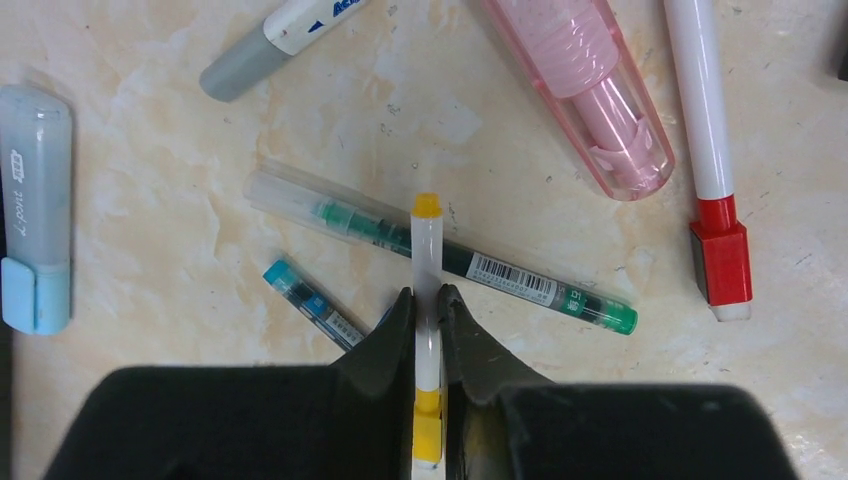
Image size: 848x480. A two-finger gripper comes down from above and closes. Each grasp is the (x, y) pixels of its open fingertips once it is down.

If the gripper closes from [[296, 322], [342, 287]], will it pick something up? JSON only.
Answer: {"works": true}

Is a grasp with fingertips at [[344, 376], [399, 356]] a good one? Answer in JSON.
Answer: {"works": false, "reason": "misses"}

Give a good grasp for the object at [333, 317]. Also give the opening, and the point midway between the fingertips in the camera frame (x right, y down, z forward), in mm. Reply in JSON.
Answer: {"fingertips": [[231, 235], [379, 352]], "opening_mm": 76, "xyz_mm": [-50, 22, 174]}

